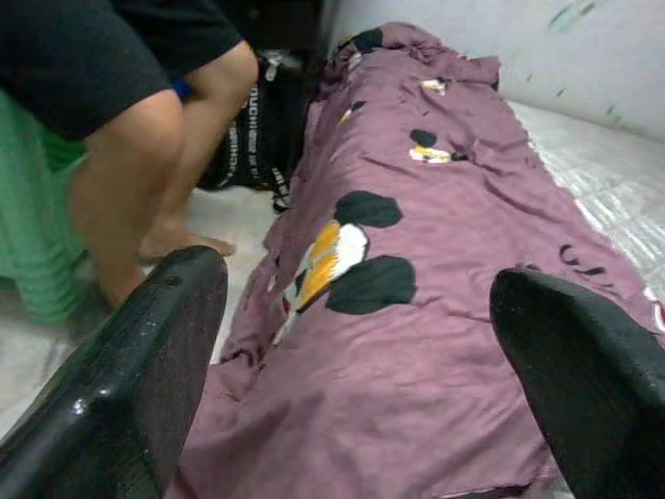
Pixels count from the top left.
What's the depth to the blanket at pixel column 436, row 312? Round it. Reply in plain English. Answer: The camera is 0.41 m from the blanket at pixel column 436, row 312.
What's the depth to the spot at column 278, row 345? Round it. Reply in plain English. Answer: The camera is 0.48 m from the spot at column 278, row 345.
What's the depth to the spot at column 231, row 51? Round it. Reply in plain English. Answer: The camera is 0.80 m from the spot at column 231, row 51.
